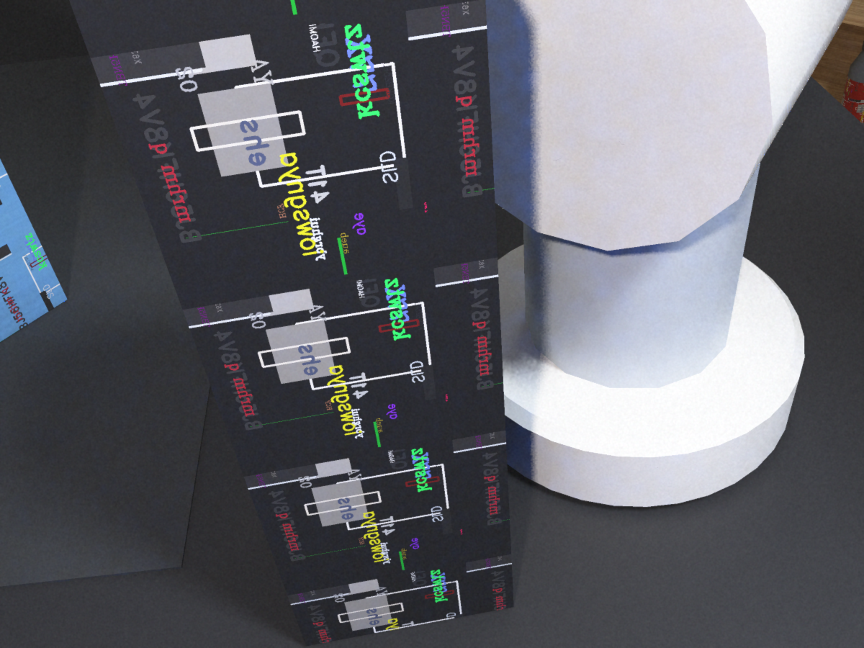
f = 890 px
### I'd like the distance from the camera to the surface at (368, 185).
~17.6 cm

### Need to know the nearer one: the surface at (501, 266) or the surface at (365, 448).
The surface at (365, 448)

### Does the surface at (789, 325) appear deeper in the image than the surface at (504, 443)? (yes/no)
Yes

### The surface at (618, 571) and the surface at (65, 468): which one is nearer to the camera?
The surface at (618, 571)

### Compute the norm of the vector from the surface at (789, 325) to the surface at (504, 443).
~14.7 cm

